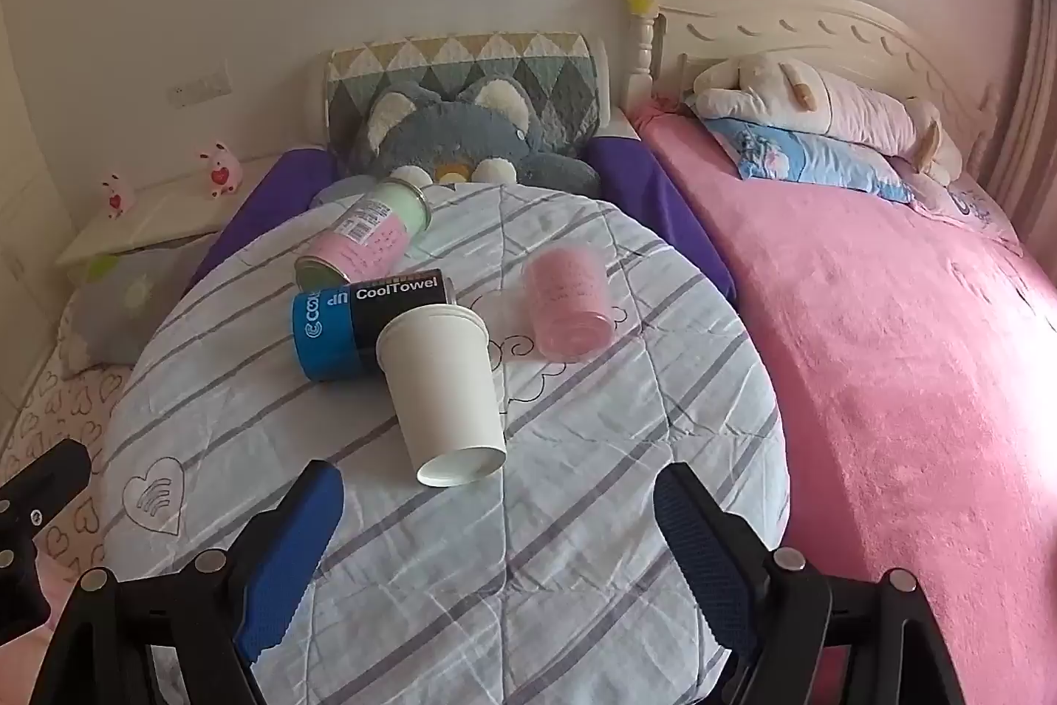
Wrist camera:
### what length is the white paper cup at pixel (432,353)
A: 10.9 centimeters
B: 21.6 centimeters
A

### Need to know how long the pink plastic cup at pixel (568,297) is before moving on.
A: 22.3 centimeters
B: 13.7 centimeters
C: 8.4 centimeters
C

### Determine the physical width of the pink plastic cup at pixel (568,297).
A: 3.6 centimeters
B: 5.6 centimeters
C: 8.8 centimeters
B

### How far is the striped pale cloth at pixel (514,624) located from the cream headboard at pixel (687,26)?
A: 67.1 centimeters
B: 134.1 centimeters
B

